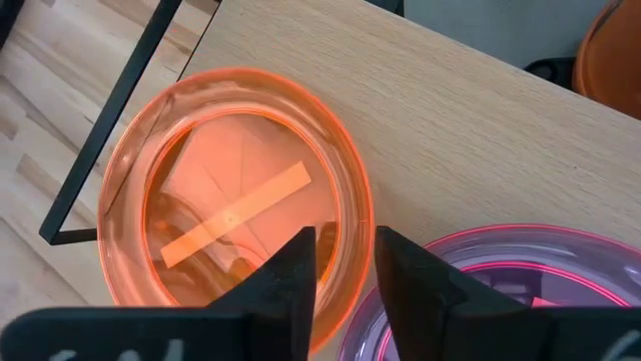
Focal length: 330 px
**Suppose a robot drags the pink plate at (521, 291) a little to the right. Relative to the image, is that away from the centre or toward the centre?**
away from the centre

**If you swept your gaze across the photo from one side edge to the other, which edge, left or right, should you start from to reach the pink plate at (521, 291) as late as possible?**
left

